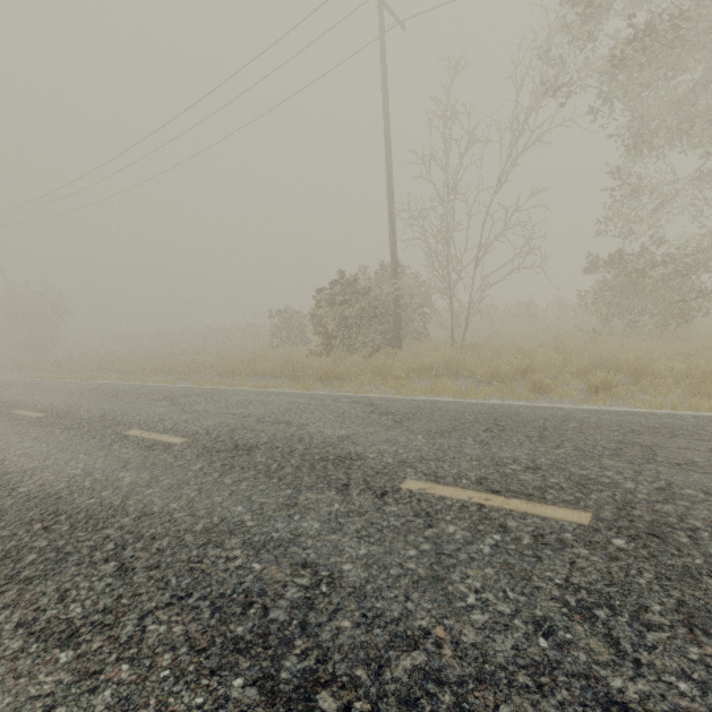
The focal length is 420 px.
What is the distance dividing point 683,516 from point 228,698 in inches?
116

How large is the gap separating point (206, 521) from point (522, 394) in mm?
5980

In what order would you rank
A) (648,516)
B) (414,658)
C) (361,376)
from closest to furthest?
1. (414,658)
2. (648,516)
3. (361,376)

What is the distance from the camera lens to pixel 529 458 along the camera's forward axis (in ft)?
13.4

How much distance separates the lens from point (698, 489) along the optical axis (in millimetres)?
3117

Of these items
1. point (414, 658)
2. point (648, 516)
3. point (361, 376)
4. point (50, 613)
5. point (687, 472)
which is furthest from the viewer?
point (361, 376)

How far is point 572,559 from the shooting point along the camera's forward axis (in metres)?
2.46

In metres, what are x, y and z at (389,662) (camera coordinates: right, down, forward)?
(0.16, 1.40, 1.92)

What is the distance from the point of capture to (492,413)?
6.01 m

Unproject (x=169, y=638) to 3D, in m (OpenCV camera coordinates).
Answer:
(-0.98, 1.49, 2.25)

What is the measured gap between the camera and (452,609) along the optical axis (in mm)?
2179

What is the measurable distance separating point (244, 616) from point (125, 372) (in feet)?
60.9

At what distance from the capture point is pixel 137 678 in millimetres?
2029

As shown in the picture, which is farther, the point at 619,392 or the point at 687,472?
the point at 619,392

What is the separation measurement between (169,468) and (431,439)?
301 centimetres

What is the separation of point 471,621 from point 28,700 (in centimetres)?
211

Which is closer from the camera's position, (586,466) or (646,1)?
(586,466)

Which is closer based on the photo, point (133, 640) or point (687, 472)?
point (133, 640)

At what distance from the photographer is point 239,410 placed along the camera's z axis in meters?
7.61

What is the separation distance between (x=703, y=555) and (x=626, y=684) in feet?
3.80

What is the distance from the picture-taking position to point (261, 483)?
412cm

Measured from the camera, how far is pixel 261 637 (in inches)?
85.4

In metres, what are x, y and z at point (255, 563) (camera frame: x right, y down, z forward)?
(-0.66, 1.37, 2.80)
